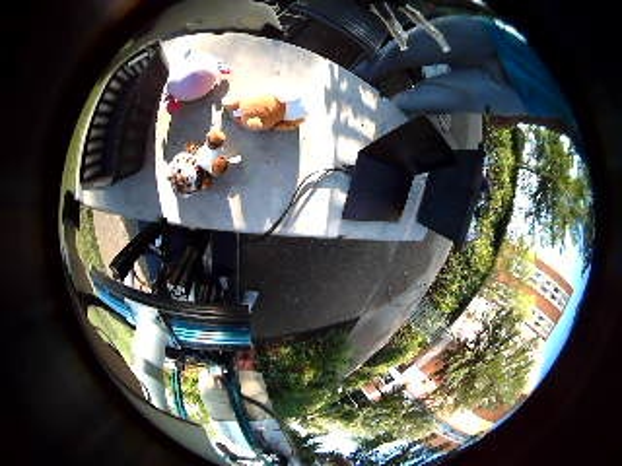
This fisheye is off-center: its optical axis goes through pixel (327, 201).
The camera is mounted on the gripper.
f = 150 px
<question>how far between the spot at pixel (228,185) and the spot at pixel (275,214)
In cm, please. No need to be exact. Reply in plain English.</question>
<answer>Measured point to point, the spot at pixel (228,185) and the spot at pixel (275,214) are 16 cm apart.</answer>
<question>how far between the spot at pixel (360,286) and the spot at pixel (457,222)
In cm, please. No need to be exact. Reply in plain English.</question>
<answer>Measured point to point, the spot at pixel (360,286) and the spot at pixel (457,222) are 137 cm apart.</answer>
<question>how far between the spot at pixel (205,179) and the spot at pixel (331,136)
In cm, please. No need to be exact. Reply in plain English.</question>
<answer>Measured point to point, the spot at pixel (205,179) and the spot at pixel (331,136) are 36 cm apart.</answer>
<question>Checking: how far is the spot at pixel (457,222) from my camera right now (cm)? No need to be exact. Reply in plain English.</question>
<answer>The spot at pixel (457,222) sits 52 cm from the camera.</answer>
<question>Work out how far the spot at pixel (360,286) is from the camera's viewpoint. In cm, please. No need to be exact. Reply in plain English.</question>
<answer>In this image, the depth of the spot at pixel (360,286) is roughly 161 cm.</answer>
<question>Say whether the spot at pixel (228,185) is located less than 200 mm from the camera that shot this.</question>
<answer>No</answer>
